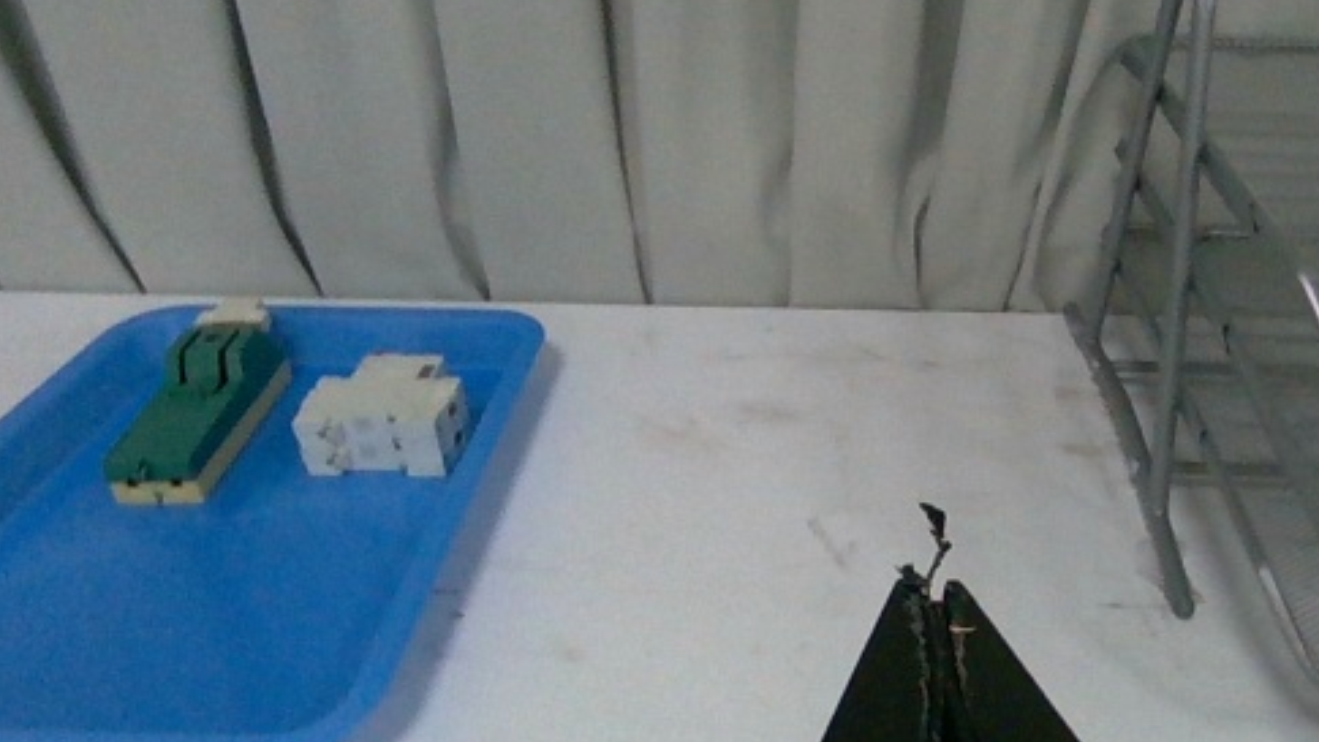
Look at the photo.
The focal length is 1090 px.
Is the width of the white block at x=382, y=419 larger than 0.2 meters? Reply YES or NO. NO.
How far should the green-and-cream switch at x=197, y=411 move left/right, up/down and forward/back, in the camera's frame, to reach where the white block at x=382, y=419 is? Right by 0.111 meters, down by 0.003 meters, back by 0.018 meters.
